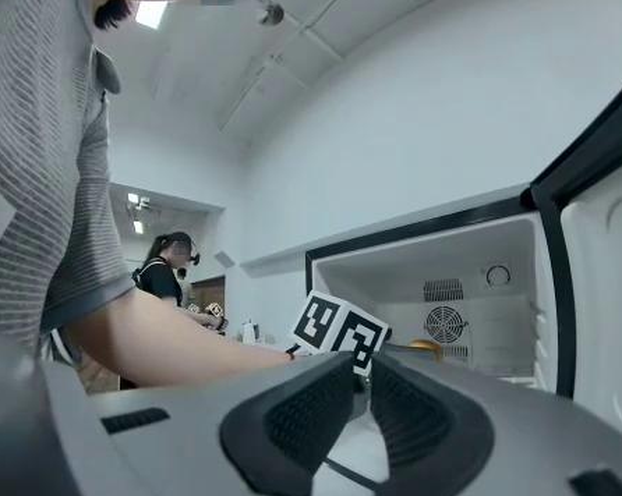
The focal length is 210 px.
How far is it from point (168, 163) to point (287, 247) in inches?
73.63

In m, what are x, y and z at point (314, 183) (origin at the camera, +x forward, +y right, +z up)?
(1.524, 0.017, 0.476)

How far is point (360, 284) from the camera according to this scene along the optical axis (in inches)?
19.31

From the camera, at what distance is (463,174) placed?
28.48 inches

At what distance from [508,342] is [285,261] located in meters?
1.672

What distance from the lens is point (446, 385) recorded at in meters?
0.059

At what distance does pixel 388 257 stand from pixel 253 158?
9.173 feet

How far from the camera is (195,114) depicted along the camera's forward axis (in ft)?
8.199

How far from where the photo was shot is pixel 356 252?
0.341 m

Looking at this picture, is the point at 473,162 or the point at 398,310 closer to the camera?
the point at 398,310

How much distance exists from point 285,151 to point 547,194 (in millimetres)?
2138

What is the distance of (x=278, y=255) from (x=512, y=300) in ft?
5.648

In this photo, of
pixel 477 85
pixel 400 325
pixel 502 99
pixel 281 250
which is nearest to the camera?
pixel 400 325

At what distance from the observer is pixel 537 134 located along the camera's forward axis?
47.4cm

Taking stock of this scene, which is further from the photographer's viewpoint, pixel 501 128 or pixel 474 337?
pixel 501 128

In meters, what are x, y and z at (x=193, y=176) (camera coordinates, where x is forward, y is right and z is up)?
(2.427, -1.449, 0.855)

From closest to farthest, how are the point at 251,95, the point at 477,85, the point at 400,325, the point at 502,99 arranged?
the point at 400,325
the point at 502,99
the point at 477,85
the point at 251,95

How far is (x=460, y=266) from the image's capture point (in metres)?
0.375

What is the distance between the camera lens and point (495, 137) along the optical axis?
24.16 inches

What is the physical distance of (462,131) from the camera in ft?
2.399

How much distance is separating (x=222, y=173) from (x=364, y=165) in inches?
85.12

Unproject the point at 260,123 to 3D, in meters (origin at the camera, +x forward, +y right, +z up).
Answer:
(2.573, -0.713, 1.618)

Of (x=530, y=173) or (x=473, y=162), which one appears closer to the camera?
(x=530, y=173)
